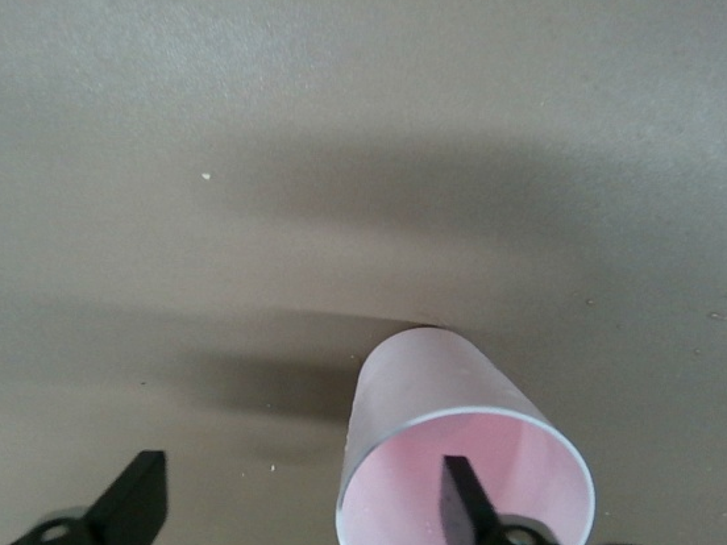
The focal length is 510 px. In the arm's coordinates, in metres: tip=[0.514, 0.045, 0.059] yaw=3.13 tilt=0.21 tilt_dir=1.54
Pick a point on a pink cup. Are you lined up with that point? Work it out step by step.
Pink cup: at (432, 399)
Going straight down, the gripper lands at: (313, 387)
Offset right in the image ≈ 0.040 m
Offset up in the image ≈ 0.033 m, ignoring height (the point only appears below the landing spot because of the viewpoint)
Image right, in the arm's axes = (cos(yaw), sin(yaw)) = (cos(3.13), sin(3.13)) = (-1.000, 0.012)
Image up, in the arm's axes = (-sin(yaw), cos(yaw)) = (-0.012, -1.000)
Move = offset right × image right + offset up × image up = 0.040 × (-1.000, 0.012) + 0.033 × (-0.012, -1.000) = (-0.040, -0.033) m
Goal = tip + move = (0.514, 0.045) + (-0.040, -0.033) = (0.474, 0.012) m
Length of the move = √((-0.040)² + (-0.033)²) = 0.052 m
Lined up (within 0.02 m)? 0.052 ≥ 0.02, so no
